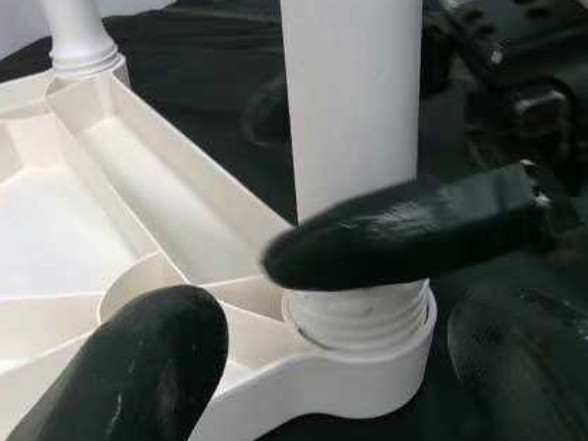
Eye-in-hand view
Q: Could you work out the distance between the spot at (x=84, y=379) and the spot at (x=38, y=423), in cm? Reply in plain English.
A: Going straight from the spot at (x=84, y=379) to the spot at (x=38, y=423) covers 0.8 cm.
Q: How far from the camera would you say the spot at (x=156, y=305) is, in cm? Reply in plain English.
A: The camera is separated from the spot at (x=156, y=305) by 8.7 cm.
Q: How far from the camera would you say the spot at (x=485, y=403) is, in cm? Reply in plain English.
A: The distance from the camera to the spot at (x=485, y=403) is 8.2 cm.
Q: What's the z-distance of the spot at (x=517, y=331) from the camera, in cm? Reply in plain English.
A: Relative to the camera, the spot at (x=517, y=331) sits at a depth of 7.7 cm.
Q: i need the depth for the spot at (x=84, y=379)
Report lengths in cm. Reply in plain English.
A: Relative to the camera, the spot at (x=84, y=379) sits at a depth of 6.6 cm.
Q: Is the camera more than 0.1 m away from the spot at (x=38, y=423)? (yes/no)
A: no
